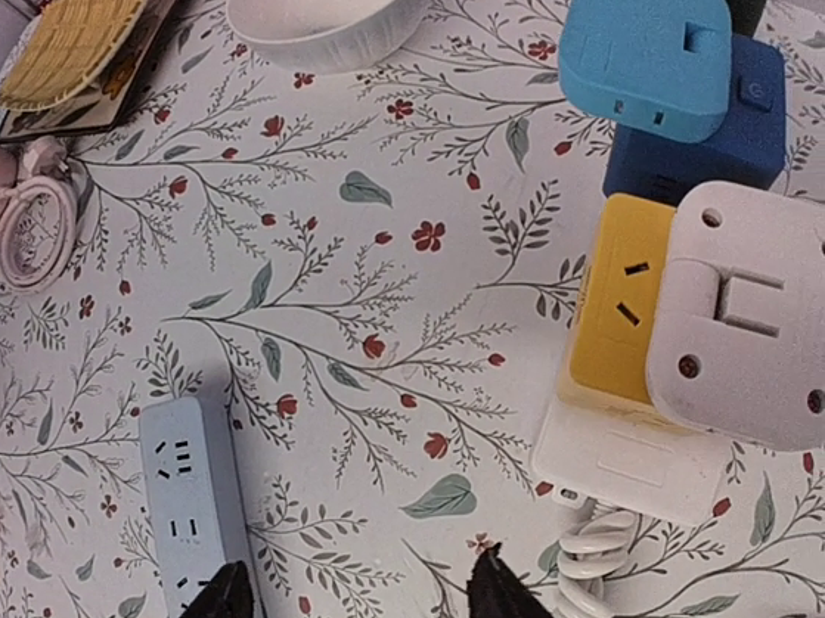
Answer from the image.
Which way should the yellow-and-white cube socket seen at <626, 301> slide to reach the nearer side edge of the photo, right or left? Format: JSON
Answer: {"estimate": "right"}
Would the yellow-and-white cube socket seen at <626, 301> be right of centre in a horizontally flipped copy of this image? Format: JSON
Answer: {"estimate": "no"}
